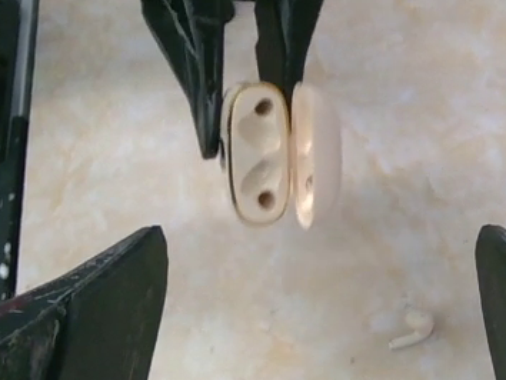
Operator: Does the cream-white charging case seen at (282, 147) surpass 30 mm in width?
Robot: yes
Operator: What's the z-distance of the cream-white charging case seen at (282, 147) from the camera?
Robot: 22.9 cm
